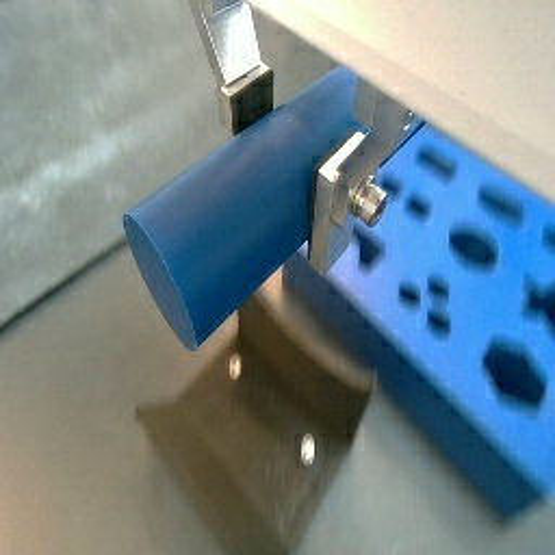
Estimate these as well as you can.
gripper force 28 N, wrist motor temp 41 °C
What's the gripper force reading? Gripper force is 28 N.
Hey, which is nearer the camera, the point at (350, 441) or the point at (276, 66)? the point at (350, 441)
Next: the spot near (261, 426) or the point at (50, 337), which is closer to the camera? the spot near (261, 426)
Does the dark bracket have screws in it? Yes, two shiny screws are visible in it.
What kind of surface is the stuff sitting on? It's on a plain, smooth grey surface.
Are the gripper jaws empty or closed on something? They're closed on a blue cylinder.
